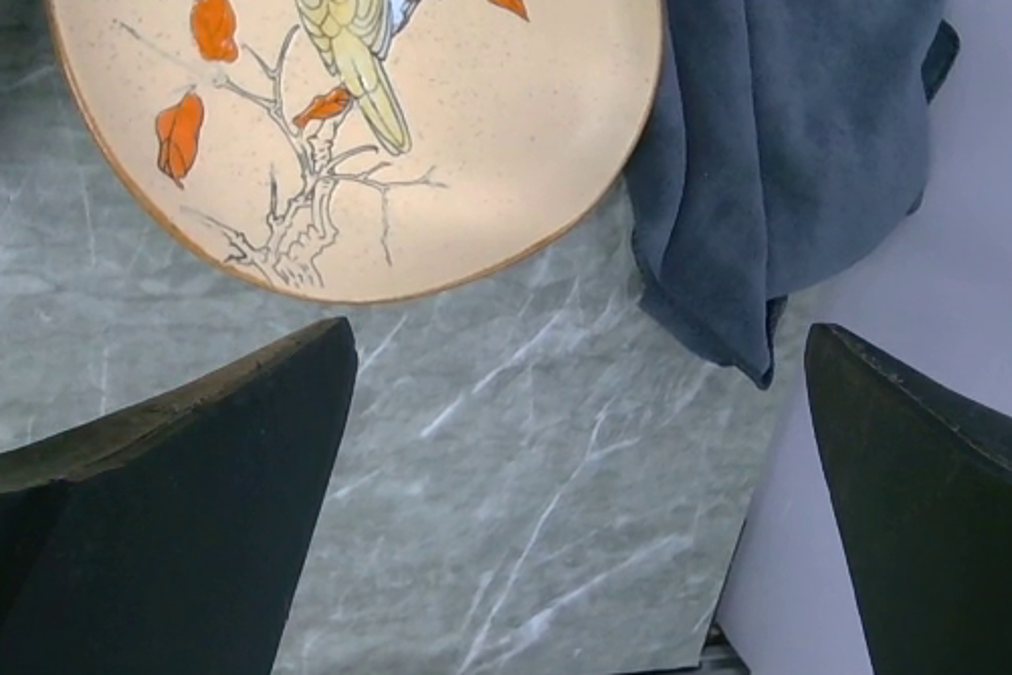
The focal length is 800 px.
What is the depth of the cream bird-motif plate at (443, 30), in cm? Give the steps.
True size ~ 20.0 cm
Endpoints: (53, 30), (661, 30)
Apparent size = 661 - 53 = 608 px
Depth = focal length * true size / apparent size = 800 * 20.0 / 608 = 26.3 cm
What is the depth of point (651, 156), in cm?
32.7
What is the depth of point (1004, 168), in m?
0.366
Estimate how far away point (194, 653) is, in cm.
9.4
